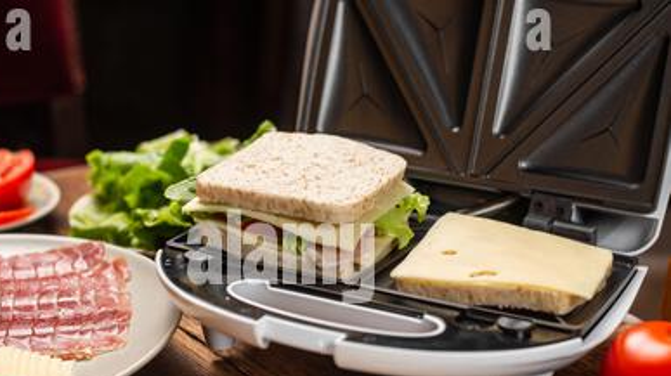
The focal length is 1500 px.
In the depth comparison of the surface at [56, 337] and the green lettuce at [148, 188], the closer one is the surface at [56, 337].
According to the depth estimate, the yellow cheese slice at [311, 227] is 31.4 inches from the camera.
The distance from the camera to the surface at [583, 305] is 30.2 inches.
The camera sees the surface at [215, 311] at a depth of 30.1 inches.
